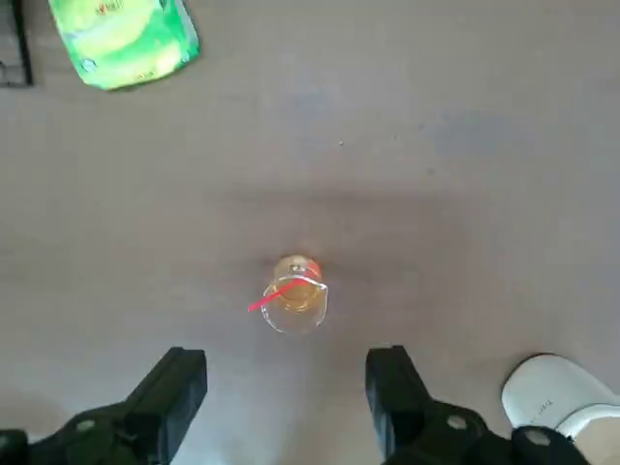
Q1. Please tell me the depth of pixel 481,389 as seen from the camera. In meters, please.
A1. Roughly 0.580 m.

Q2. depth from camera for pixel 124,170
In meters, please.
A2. Roughly 0.505 m.

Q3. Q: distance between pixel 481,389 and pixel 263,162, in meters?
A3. Roughly 0.480 m.

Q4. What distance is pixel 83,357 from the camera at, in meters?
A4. Roughly 0.585 m.

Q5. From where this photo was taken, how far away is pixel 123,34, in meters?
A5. Roughly 0.416 m.

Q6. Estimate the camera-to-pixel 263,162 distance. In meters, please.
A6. Roughly 0.497 m.

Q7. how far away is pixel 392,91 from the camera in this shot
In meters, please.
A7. Roughly 0.470 m.

